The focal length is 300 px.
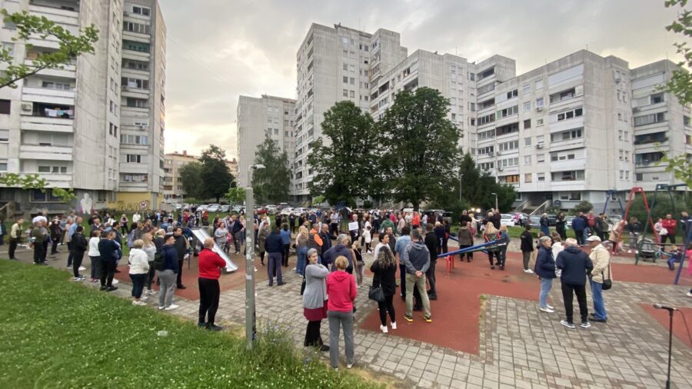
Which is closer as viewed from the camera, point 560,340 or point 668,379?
point 668,379

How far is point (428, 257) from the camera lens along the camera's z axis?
6.84m

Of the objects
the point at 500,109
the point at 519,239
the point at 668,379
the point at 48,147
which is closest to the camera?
the point at 668,379

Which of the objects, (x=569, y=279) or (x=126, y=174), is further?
(x=126, y=174)

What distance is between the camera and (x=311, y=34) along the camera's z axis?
6309 centimetres

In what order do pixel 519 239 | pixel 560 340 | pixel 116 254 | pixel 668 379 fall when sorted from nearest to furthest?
1. pixel 668 379
2. pixel 560 340
3. pixel 116 254
4. pixel 519 239

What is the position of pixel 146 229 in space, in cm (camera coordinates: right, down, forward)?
(-767, 134, 1138)

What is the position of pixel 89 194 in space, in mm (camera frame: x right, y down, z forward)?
(-28667, -43, 33094)

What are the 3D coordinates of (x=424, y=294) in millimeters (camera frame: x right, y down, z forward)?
(1805, 2303, 6848)

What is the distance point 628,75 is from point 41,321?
6849 centimetres

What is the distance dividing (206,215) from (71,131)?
22529 mm

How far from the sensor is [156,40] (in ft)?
142

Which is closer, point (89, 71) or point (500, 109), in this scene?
point (89, 71)

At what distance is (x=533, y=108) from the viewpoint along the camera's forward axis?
49.0 m

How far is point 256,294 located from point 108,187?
1512 inches

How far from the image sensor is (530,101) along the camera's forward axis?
49.5m

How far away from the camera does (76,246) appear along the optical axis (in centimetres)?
974

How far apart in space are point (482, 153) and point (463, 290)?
5591 cm

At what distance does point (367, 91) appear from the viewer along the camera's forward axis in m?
69.2

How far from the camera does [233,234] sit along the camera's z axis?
49.2 feet

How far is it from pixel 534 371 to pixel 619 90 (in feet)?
192

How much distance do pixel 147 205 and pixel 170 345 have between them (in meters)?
43.2

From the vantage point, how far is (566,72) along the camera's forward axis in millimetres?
44562
